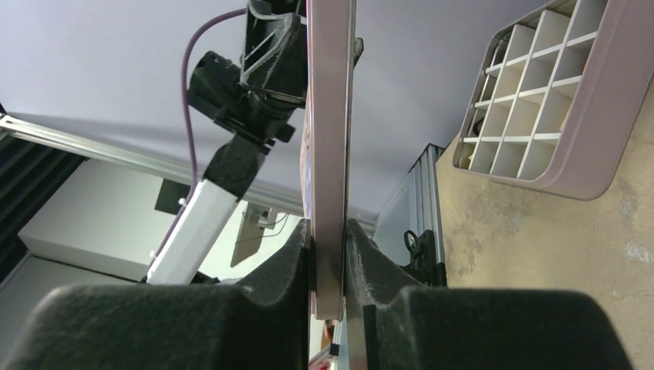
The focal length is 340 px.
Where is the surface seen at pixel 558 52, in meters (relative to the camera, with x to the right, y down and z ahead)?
(0.205, -0.127, 0.302)

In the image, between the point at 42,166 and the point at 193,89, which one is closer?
the point at 193,89

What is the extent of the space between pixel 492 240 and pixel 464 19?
32.0cm

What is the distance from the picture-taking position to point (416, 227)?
0.623 metres

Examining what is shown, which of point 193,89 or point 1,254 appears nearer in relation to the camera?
point 193,89

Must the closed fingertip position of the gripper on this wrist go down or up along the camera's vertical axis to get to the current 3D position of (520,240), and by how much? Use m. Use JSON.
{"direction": "down", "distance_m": 0.038}

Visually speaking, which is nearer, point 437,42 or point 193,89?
point 193,89

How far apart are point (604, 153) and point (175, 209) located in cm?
125.3

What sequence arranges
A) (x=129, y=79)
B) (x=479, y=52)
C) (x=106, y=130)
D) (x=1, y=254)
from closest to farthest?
(x=479, y=52)
(x=129, y=79)
(x=106, y=130)
(x=1, y=254)

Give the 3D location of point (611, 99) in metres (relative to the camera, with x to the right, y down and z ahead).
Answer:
(0.220, -0.072, 0.261)

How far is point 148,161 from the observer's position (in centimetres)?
80.4

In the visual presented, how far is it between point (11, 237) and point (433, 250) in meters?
3.359

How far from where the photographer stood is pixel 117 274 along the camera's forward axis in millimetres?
2758

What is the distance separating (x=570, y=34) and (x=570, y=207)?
0.503 ft

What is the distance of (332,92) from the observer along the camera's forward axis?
103mm

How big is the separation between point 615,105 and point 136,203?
3246 mm

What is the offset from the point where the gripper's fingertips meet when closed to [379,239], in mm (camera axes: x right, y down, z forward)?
(114, 105, 678)

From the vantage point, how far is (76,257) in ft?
8.753

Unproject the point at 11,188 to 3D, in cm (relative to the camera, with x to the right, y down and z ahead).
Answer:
(-245.8, -1.8, 253.4)

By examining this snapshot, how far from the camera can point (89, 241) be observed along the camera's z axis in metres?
2.626

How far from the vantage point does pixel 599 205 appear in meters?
0.279

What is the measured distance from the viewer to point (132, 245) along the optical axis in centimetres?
266.6

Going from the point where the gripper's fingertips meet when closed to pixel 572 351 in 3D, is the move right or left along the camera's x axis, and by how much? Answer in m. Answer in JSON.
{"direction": "right", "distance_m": 0.023}

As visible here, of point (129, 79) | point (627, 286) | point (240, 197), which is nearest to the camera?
point (627, 286)

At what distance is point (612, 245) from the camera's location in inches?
10.20

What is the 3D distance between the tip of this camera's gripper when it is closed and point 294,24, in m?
0.181

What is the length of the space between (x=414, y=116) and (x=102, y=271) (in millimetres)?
3089
